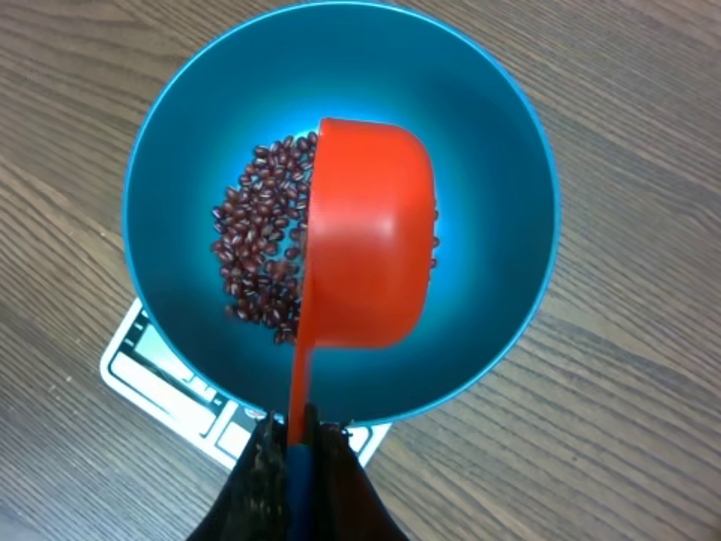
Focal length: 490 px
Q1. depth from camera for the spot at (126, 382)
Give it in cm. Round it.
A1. approximately 26 centimeters

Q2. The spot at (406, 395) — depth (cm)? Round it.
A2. approximately 19 centimeters

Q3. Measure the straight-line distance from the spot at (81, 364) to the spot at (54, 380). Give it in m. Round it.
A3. approximately 0.02 meters

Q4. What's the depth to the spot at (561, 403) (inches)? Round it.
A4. approximately 11 inches

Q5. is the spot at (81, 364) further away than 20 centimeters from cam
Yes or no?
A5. yes

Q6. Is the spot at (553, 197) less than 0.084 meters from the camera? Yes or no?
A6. no

